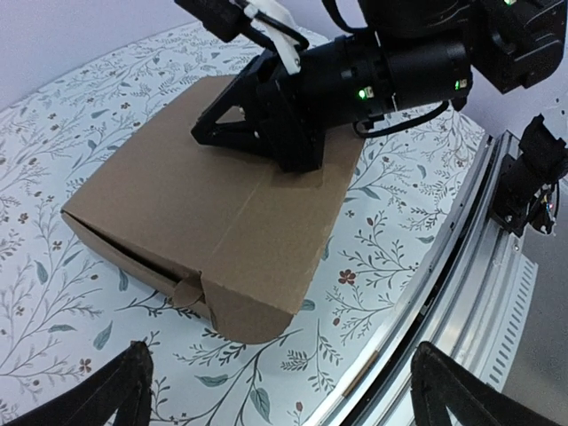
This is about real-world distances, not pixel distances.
Going straight from the spot at pixel [319, 380] to the spot at pixel [204, 80] covers 36.5 centimetres.
Along the optical axis, the spot at pixel [56, 83] is offset behind the spot at pixel [319, 380] by 22.0 centimetres.
Out of the spot at pixel [204, 80] and the spot at pixel [319, 213], closest to the camera is the spot at pixel [319, 213].
When the spot at pixel [114, 52] and the spot at pixel [209, 324] are compared by distance to the camera, the closer is the spot at pixel [209, 324].
The spot at pixel [79, 236] lies at roughly 24.7 centimetres from the camera.
